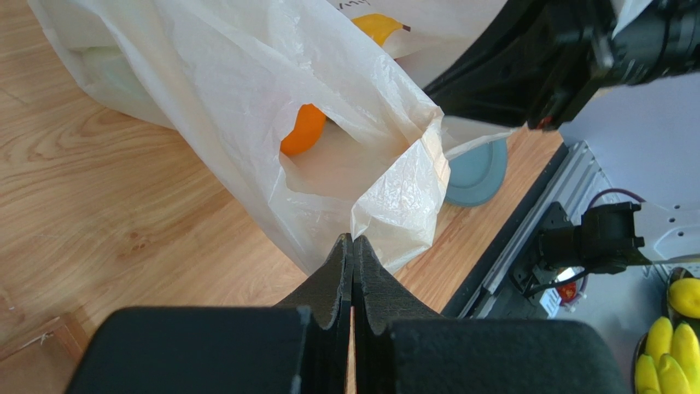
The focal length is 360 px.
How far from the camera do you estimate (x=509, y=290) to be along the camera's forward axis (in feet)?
1.687

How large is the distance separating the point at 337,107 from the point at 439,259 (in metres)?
0.335

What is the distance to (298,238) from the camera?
0.535 feet

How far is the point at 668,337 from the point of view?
0.604m

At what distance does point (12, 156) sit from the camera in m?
0.268

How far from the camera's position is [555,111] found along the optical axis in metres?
0.230

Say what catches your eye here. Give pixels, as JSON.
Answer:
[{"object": "orange", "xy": [302, 131]}]

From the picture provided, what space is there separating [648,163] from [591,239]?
0.363 m

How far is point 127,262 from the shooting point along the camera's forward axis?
0.953ft

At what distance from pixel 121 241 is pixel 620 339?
0.789 meters

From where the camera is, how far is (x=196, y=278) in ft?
1.030

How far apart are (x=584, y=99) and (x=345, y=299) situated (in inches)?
8.24

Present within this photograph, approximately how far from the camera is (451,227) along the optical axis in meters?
0.488

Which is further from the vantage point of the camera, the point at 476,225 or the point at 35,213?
the point at 476,225

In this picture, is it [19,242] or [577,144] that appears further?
[577,144]

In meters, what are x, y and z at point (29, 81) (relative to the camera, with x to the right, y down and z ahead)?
(-0.263, -0.096, 0.284)

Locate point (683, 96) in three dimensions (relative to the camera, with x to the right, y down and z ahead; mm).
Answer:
(563, -178, 603)

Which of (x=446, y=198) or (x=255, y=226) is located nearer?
(x=255, y=226)
